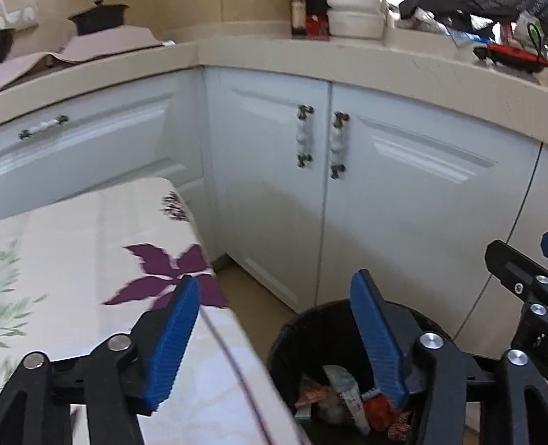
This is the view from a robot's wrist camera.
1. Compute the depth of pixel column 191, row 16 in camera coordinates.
The depth is 84.1cm.
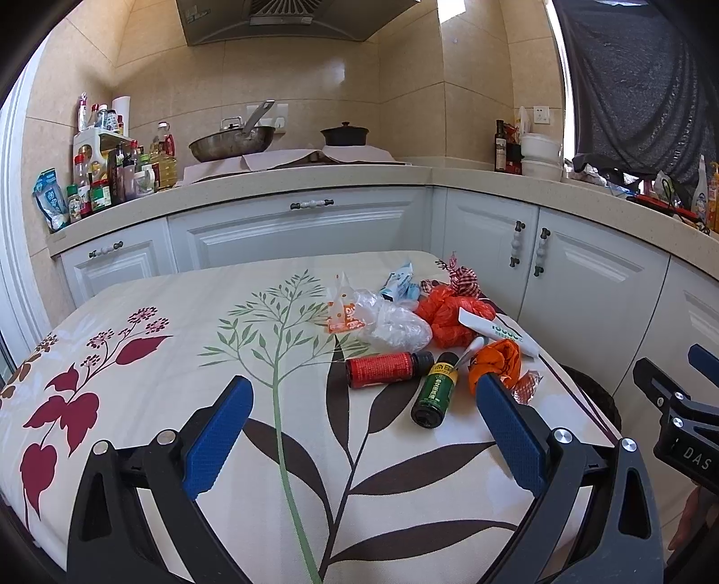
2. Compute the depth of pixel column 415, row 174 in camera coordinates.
The depth is 78.4cm.
